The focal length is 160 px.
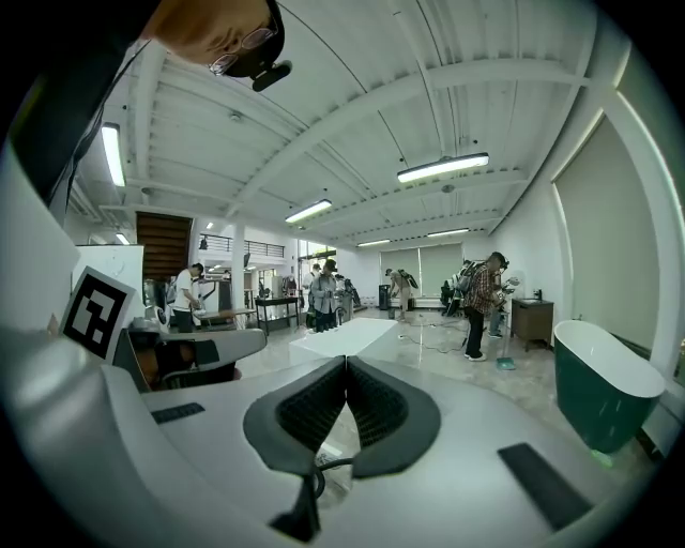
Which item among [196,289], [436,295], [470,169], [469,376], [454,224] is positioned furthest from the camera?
[436,295]

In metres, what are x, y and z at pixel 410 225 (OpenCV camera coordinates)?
(1.970, -1.564, 4.517)

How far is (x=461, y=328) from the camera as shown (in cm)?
327.5

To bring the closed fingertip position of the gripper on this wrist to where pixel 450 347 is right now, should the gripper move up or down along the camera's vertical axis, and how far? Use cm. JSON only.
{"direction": "down", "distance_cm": 115.7}

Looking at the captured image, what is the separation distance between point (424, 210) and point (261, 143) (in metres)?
3.638

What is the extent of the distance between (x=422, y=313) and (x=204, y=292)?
6464 mm

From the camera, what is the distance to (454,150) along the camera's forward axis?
1604mm

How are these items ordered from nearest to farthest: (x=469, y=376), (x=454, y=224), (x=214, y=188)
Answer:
(x=469, y=376)
(x=214, y=188)
(x=454, y=224)

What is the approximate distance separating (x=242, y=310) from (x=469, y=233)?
6.427 metres

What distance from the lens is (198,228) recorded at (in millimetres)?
2845

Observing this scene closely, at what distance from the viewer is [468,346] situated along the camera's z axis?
1.944m

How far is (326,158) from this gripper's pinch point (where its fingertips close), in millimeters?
2546

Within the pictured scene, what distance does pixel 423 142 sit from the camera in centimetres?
158.7

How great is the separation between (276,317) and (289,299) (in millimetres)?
659

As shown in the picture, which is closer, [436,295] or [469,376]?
[469,376]

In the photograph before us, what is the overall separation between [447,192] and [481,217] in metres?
2.386

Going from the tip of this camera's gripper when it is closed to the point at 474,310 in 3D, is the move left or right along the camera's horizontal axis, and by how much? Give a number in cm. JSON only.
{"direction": "right", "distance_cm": 177.2}

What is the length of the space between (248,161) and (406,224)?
428.8 cm

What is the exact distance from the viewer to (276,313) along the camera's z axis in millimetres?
4217

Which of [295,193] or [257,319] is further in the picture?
[257,319]

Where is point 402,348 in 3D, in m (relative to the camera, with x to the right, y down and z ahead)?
(1.040, 1.256, 2.659)

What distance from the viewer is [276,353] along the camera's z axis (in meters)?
2.629

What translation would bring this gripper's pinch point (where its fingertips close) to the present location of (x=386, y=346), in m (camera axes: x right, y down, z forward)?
(0.557, 0.834, 1.867)

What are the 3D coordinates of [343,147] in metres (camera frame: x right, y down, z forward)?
(-0.017, -1.687, 1.764)

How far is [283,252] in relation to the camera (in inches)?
207.40

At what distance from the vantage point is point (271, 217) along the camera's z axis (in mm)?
3883
